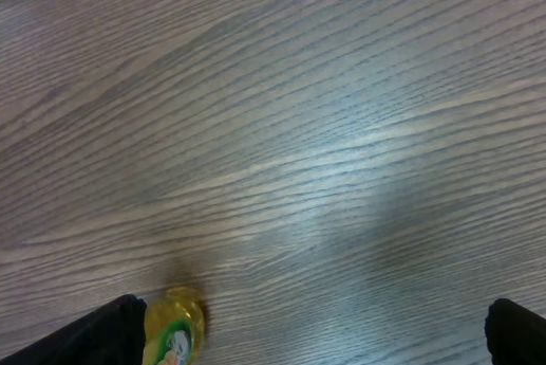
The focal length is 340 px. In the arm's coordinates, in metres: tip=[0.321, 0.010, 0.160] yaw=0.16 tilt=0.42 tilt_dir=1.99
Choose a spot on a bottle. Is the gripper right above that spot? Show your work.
Bottle: at (174, 316)
Spot straight below the gripper: (349, 230)
Gap right in the image ≈ -0.123 m
Gap up in the image ≈ -0.061 m
Image right, in the arm's axes = (cos(yaw), sin(yaw)) = (cos(0.16), sin(0.16)) = (0.987, 0.159)
Image up, in the arm's axes = (-sin(yaw), cos(yaw)) = (-0.159, 0.987)
Move = gap right × image right + gap up × image up = -0.123 × (0.987, 0.159) + (-0.061) × (-0.159, 0.987) = (-0.112, -0.080) m
Goal = tip + move = (0.321, 0.010) + (-0.112, -0.080) = (0.209, -0.070) m
Distance to move = √((-0.112)² + (-0.080)²) = 0.138 m
Lined up (within 0.02 m)? 0.138 ≥ 0.02, so no
